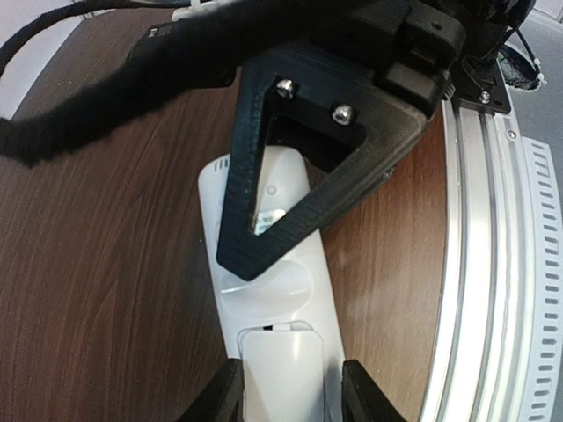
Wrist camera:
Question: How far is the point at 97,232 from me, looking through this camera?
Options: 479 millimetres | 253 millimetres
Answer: 253 millimetres

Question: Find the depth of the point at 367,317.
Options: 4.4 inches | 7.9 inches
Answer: 7.9 inches

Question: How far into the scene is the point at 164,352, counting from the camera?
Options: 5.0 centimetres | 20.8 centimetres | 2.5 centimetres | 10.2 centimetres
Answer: 20.8 centimetres

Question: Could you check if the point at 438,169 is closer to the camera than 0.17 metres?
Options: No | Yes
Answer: No

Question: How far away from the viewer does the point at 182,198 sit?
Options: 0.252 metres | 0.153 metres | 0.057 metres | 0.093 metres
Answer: 0.252 metres

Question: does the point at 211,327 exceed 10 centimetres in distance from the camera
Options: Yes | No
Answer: Yes

